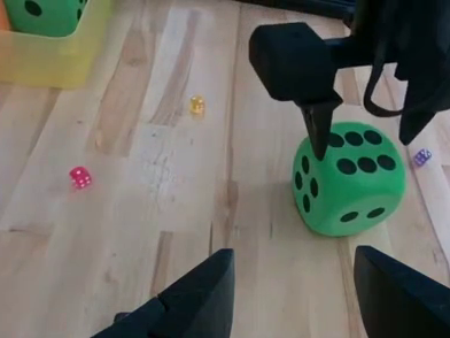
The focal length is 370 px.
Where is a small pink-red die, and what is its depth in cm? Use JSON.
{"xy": [80, 177], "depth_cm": 33.4}
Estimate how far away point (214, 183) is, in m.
0.369
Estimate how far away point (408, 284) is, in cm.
7.9
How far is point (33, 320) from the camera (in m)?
0.271
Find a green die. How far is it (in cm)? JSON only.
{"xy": [349, 185], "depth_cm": 29.8}
